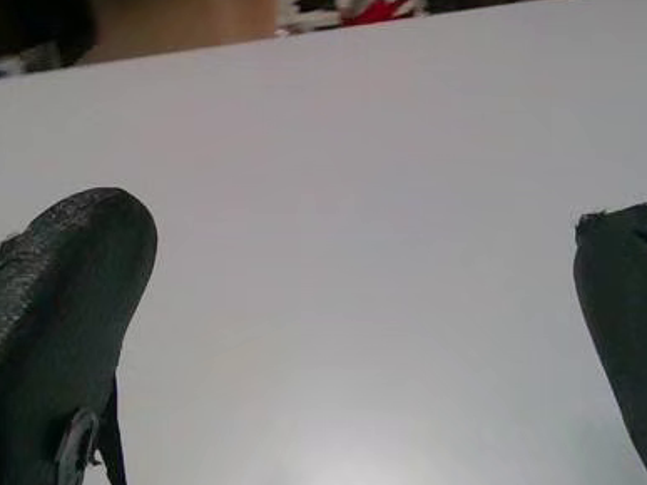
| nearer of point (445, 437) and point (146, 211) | Point (146, 211) |
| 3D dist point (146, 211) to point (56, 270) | 0.029m |
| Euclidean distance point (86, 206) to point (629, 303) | 0.069m |
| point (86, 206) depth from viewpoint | 0.087m |
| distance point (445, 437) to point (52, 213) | 0.189m |
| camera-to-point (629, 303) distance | 0.086m |
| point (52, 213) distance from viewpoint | 0.085m |
